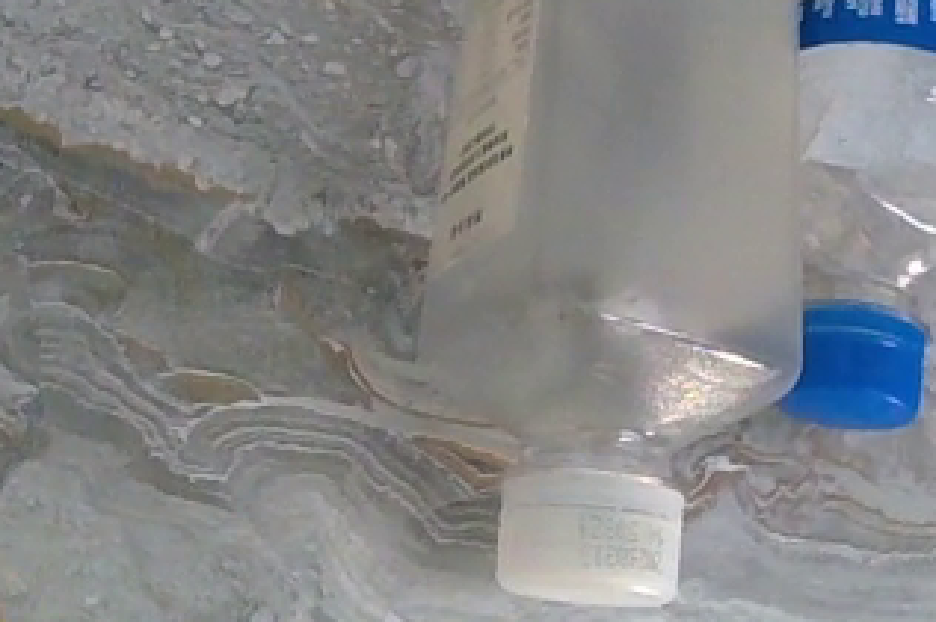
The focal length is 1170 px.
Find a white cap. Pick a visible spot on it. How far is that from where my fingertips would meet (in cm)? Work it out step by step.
Where the fingertips would meet: at (569, 607), depth ≈ 9.3 cm
White cap: at (587, 531), depth ≈ 18.0 cm
Forward = object depth − fingertip depth = 18.0 − 9.3 = 8.7 cm
Right of the fingertips ≈ 0.4 cm
Down from the fingertips ≈ 2.1 cm
Straight-line distance = √(forward² + right² + down²) = √(8.7² + 0.4² + 2.1²) = 9.0 cm
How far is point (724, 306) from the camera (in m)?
0.19
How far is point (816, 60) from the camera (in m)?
0.25
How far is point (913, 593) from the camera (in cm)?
26.3
